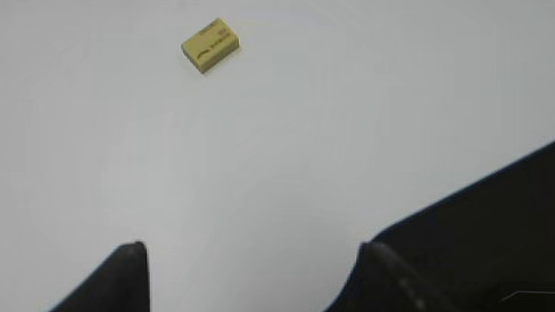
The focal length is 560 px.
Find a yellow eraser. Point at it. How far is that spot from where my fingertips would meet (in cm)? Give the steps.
Where the fingertips would meet: at (249, 298), depth ≈ 12.0 cm
Yellow eraser: at (217, 40), depth ≈ 35.7 cm
Ahead = object depth - fingertip depth = 35.7 - 12.0 = 23.7 cm
Right of the fingertips ≈ -1.5 cm
Down from the fingertips ≈ -9.5 cm
Straight-line distance = √(ahead² + right² + down²) = √(23.7² + (-1.5)² + (-9.5)²) = 25.6 cm
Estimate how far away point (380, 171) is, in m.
0.329
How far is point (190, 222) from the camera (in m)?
0.324
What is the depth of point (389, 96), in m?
0.347
